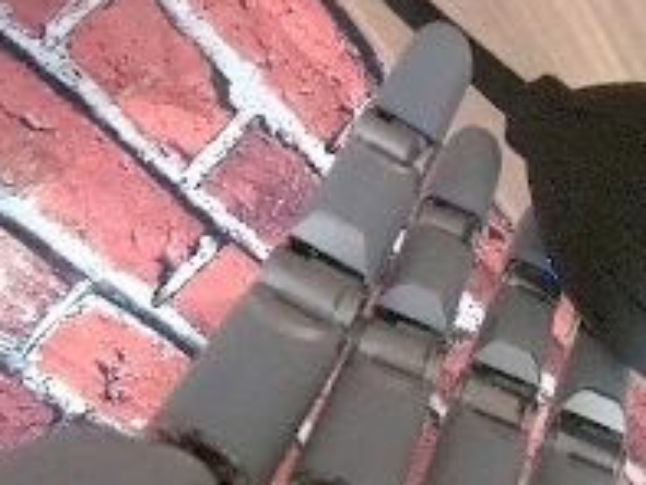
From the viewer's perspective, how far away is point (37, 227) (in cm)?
46.9

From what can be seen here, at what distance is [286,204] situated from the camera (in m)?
0.511

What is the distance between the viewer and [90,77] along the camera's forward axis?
0.473 meters

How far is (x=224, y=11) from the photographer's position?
1.573 ft

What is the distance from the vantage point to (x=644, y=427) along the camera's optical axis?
0.557 meters

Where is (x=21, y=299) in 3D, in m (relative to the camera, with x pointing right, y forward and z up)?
(-0.167, 0.476, -0.036)

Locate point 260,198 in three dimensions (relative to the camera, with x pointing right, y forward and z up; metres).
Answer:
(-0.035, 0.504, 0.023)

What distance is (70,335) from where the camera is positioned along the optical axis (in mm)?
493

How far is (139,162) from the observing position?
0.480 m

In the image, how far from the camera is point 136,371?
51.1 centimetres

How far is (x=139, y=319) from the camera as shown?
0.504 m
